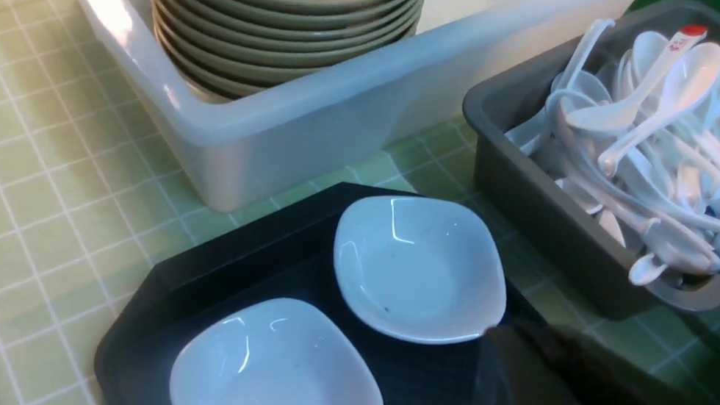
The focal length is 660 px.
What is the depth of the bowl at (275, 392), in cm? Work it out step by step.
Physical size: about 12.6 cm
Edge pixels: (170, 375), (372, 375)
Size in the image = 372 - 170 = 202 px
Depth = focal length * physical size / size in the image = 660 * 12.6 / 202 = 41.2 cm
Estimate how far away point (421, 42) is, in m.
0.440
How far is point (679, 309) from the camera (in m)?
0.414
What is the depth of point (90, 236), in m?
0.496
